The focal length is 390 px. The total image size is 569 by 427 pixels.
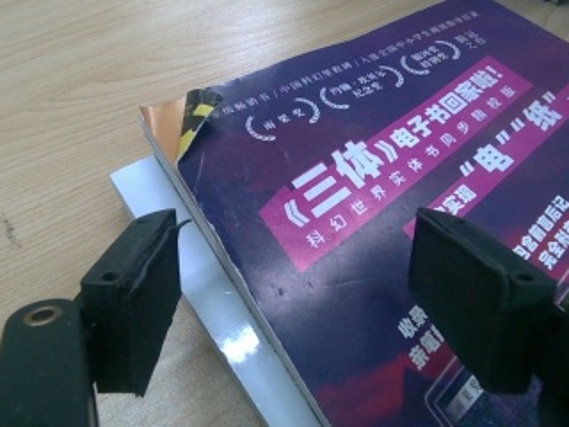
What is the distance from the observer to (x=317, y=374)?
0.316ft

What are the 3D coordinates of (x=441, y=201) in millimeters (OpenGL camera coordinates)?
(51, 4, -131)

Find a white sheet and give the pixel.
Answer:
(184, 267)

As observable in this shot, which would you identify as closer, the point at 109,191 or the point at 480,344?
the point at 480,344

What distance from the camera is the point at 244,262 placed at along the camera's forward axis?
11.0 centimetres

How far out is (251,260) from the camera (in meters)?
0.11

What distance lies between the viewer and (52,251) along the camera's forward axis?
139 millimetres

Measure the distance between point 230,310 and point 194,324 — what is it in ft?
0.08

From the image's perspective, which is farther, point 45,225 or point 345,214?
point 45,225

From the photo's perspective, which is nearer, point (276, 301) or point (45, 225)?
point (276, 301)

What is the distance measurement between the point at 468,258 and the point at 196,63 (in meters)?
0.17

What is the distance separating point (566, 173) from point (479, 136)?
3.0cm

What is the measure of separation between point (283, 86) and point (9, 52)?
6.38 inches

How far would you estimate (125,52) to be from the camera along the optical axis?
0.667 feet

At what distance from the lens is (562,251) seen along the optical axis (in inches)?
4.86

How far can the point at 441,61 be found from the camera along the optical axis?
170 mm

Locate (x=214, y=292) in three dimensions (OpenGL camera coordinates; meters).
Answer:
(-0.021, -0.024, -0.115)

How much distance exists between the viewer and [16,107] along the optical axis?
178 mm
